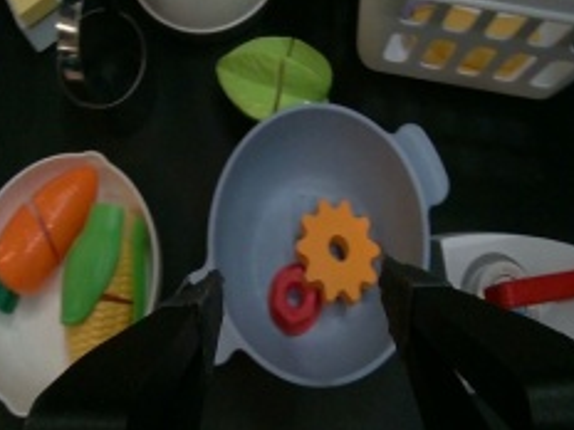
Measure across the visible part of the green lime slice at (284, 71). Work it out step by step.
Real span ~ 6.4 cm
Edges: (223, 89), (325, 59)
Span in pixels = sqrt((325 - 223)**2 + (89 - 59)**2) = 106 px
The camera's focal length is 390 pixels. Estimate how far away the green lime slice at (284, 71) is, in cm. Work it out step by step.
Depth = focal length * real span / span in pixels = 390 * 6.4 / 106 = 23.5 cm
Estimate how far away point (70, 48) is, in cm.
23.9
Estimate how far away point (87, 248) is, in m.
0.221
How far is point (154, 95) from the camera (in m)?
0.284
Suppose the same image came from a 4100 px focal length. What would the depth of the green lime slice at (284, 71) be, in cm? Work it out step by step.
Depth = focal length * real span / span in pixels = 4100 * 6.4 / 106 = 247.5 cm
